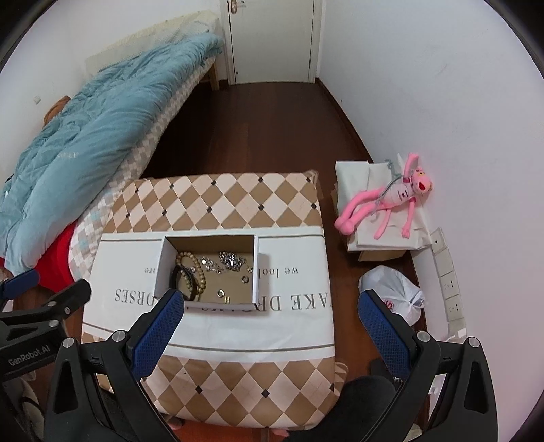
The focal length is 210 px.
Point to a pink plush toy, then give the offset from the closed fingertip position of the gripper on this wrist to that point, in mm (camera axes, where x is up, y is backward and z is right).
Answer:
(388,200), offset (159, -609, 468)

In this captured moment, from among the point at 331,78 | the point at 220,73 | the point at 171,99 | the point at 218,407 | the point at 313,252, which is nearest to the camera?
the point at 218,407

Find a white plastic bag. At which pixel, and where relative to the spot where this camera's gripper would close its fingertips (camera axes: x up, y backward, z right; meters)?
(394, 289), offset (-0.177, -0.527, 0.458)

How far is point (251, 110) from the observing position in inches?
59.38

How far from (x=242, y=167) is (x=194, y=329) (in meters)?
1.00

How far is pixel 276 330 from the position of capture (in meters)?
0.34

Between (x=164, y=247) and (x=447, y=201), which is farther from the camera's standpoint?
(x=447, y=201)

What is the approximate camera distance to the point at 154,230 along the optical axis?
1.465ft

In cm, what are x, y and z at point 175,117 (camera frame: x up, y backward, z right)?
(99.1, -149.7, -82.2)

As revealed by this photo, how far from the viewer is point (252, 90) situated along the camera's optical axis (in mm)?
1732

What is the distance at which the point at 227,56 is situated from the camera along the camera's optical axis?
5.008 feet

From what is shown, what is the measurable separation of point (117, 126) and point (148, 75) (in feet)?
1.54

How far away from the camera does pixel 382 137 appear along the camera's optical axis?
3.011 feet

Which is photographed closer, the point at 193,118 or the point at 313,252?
the point at 313,252

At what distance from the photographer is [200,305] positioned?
331 mm

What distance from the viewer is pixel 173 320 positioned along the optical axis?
3.66 inches

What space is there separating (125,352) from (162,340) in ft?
0.07

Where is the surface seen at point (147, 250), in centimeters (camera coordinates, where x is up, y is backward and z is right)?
(-4.3, -42.1, -28.1)

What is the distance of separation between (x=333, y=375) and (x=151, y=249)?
0.46m
